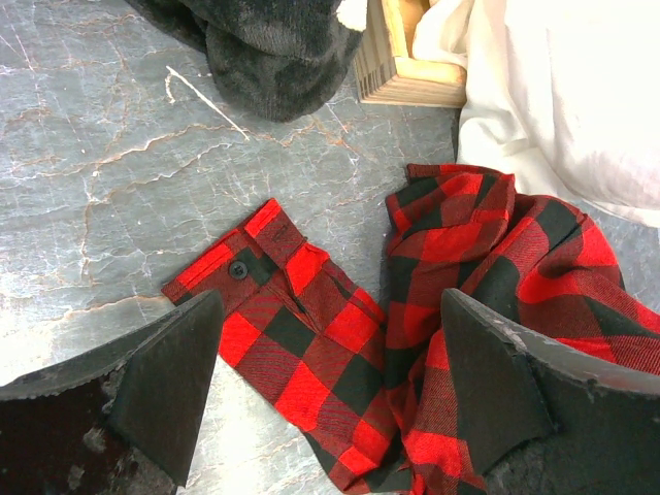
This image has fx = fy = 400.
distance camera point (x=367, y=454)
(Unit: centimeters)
~31.1 cm

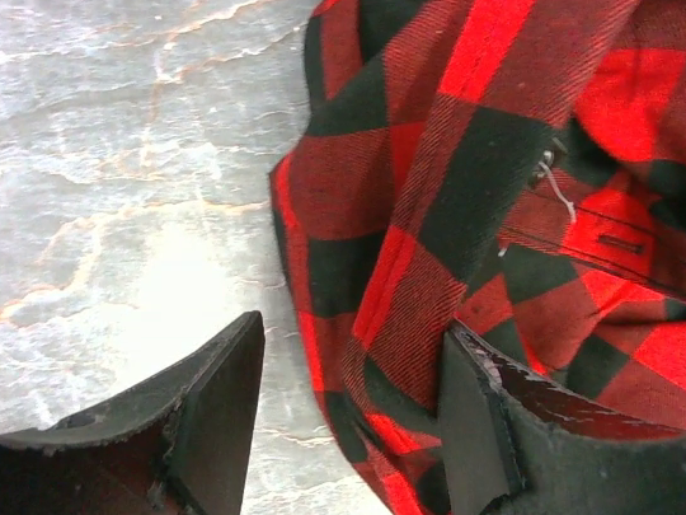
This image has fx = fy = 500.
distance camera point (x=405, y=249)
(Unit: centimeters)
~14.0 cm

